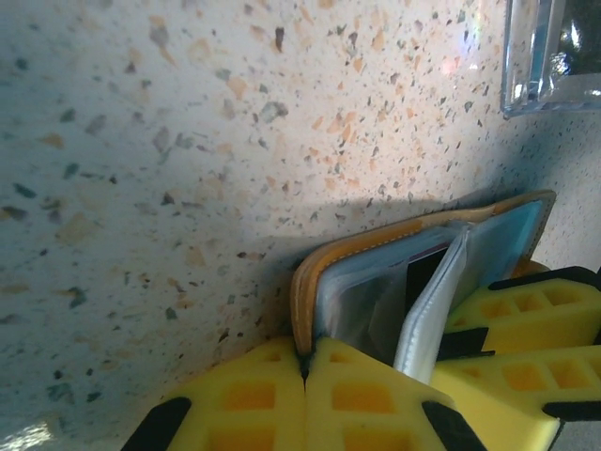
depth to pixel (69, 419):
6 centimeters
shallower of pixel (269, 185) and pixel (379, 266):
pixel (269, 185)
pixel (301, 396) camera distance:
6 centimeters
3D distance between pixel (6, 343) and pixel (269, 185):
5 centimeters
pixel (6, 343) z-depth:
5 centimeters
depth of pixel (137, 323):
6 centimeters
distance from camera to pixel (287, 126):
7 centimeters
